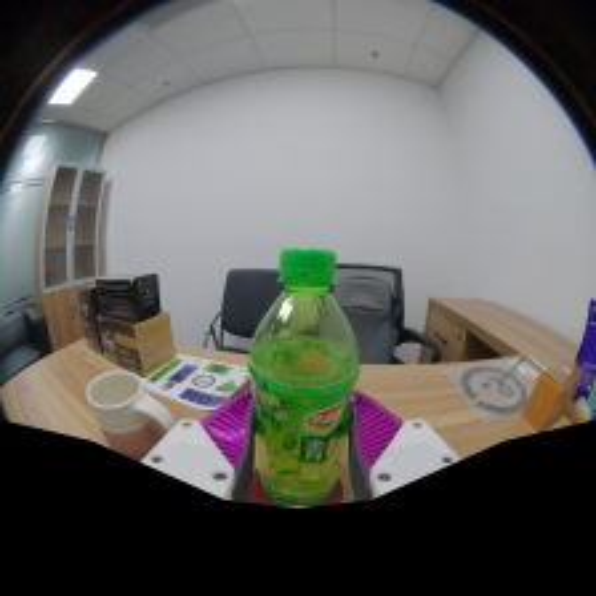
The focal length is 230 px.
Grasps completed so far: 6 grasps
I want the depth gap: how far behind the green bottle seen at (301, 381) is the table seen at (453, 400)? Answer: It's 0.6ft farther away.
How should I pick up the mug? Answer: Grip it by its handle or around its body, keeping it upright in case there is liquid inside.
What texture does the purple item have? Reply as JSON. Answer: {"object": "purple item", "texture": "ridged"}
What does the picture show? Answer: A fisheye view of an office where a gripper is at a green-capped drink bottle above a wooden desk, with a mug, boxes and chairs around it.
Check whether the point at (341, 490) lies at a greater depth than the point at (395, 408). Answer yes or no. Answer: no
Depth estimate for the point at (416, 291), please. Answer: Maybe 4.7ft.
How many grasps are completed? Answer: So far, 6 grasps have been completed.
